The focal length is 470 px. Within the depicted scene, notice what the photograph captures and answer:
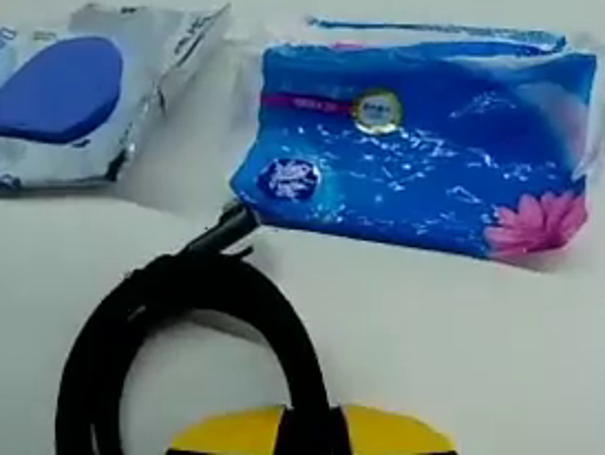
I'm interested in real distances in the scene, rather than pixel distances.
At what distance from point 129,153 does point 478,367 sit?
0.153 metres

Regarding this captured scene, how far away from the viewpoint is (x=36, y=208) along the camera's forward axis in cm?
20.4

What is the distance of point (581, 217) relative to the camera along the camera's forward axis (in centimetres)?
13.6

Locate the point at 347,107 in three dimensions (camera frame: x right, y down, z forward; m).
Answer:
(0.018, -0.047, 0.177)

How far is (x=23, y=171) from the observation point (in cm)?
21.0

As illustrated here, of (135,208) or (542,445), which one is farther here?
(135,208)

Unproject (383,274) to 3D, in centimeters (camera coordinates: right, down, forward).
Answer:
(2.7, 1.6, 15.3)

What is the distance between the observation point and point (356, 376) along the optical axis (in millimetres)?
138

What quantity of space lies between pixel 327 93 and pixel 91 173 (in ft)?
0.357

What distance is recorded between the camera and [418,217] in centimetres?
15.7

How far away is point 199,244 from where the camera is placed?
162 millimetres

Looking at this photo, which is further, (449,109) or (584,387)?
(449,109)

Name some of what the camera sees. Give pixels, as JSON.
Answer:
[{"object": "cable coil", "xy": [166, 358]}]

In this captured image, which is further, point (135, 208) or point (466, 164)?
point (135, 208)

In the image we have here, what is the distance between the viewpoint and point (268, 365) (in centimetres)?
14.6

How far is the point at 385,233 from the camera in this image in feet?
0.518
